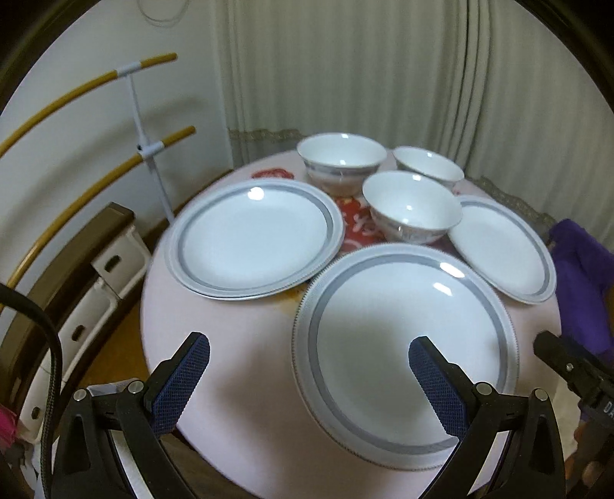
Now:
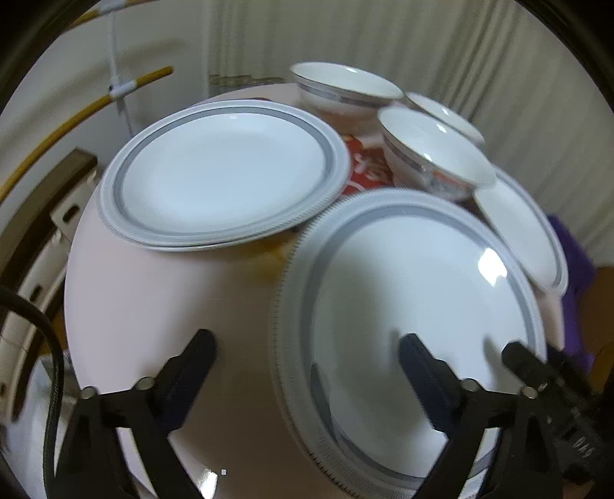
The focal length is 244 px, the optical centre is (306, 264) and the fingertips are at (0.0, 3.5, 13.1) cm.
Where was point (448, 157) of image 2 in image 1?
[421, 209]
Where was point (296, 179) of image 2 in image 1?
[307, 241]
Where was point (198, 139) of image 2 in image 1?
[234, 212]
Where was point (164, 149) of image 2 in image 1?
[210, 222]
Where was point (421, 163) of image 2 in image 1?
[394, 223]
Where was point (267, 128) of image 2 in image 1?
[283, 203]
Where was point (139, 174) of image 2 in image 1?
[195, 241]
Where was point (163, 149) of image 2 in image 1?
[210, 222]
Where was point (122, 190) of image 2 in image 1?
[184, 254]
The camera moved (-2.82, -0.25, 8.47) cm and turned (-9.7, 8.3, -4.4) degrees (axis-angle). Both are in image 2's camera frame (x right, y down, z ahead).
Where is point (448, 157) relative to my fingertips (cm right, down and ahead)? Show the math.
In image 1: (421, 209)
Lens distortion: too large to triangulate
Depth by eye ~ 22.4 cm
Right of the camera ~ 16.2 cm
Down from the camera ~ -12.2 cm
Offset = (right, down, depth) - fingertips = (16.2, -12.2, 22.4) - (0.0, 3.5, 13.1) = (16.2, -15.7, 9.3) cm
Is that point where the fingertips would close? no
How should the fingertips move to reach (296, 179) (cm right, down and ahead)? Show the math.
In image 1: (307, 241)
Lens distortion: too large to triangulate
Depth by eye ~ 19.3 cm
Right of the camera ~ -0.8 cm
Down from the camera ~ -7.0 cm
Offset = (right, down, depth) - fingertips = (-0.8, -7.0, 19.3) - (0.0, 3.5, 13.1) = (-0.8, -10.5, 6.2) cm
Is that point where the fingertips would close? no
